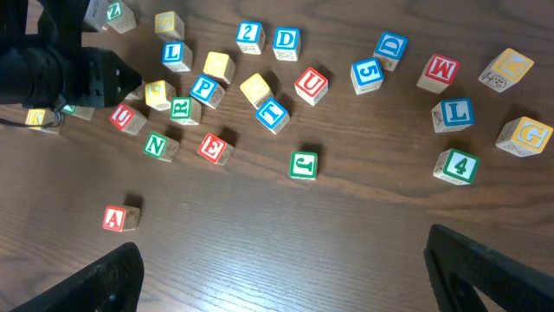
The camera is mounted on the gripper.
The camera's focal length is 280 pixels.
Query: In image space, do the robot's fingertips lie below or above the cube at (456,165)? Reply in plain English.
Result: In the picture, the robot's fingertips are below the cube at (456,165).
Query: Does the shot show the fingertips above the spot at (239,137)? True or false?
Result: False.
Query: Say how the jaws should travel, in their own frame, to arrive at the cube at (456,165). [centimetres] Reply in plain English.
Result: In the end effector's own frame, reaching the cube at (456,165) takes a move of 19.3 cm right, 6.3 cm down and 19.5 cm forward.
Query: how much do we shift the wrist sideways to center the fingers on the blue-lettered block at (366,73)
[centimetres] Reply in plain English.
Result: Measured sideways from the fingers, the position of the blue-lettered block at (366,73) is 10.7 cm right.
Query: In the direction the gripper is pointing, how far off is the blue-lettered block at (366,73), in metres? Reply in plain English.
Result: For the fingertips to be even with the blue-lettered block at (366,73), the arm must advance 0.269 m.
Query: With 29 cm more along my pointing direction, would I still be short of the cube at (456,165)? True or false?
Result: False.
